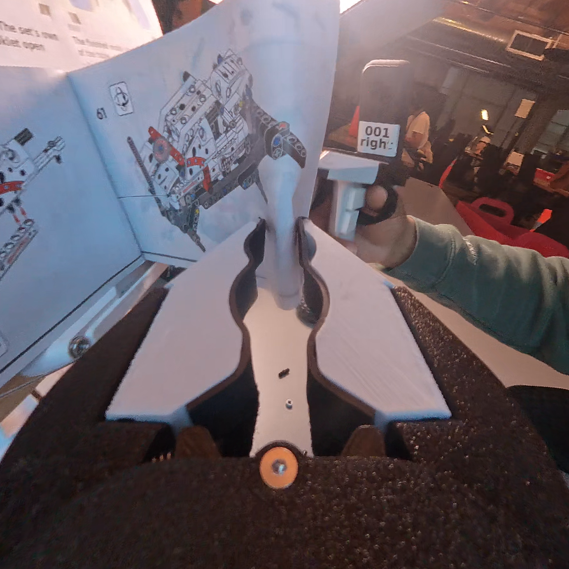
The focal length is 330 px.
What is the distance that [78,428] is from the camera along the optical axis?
6.4cm

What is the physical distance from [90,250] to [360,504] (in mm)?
199

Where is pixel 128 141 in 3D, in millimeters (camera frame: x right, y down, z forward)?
(-95, -89, 197)

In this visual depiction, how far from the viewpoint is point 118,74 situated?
17.6cm

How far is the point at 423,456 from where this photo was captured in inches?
2.36

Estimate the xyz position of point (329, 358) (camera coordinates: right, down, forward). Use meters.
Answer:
(0.010, 0.016, 0.077)

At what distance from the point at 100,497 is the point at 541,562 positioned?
6.1 cm

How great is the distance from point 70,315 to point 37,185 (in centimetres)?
6.9

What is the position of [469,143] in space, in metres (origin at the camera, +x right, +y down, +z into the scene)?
(2.720, -2.094, 4.663)

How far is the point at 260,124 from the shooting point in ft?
0.438

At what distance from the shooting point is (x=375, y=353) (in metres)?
0.078

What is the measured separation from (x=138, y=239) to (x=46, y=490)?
20.5 centimetres

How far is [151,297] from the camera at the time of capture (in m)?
0.093

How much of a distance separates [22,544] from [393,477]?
5.4 centimetres

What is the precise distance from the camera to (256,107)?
13.3cm

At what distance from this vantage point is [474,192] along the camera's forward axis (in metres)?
4.571

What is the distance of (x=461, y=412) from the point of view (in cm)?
6.6
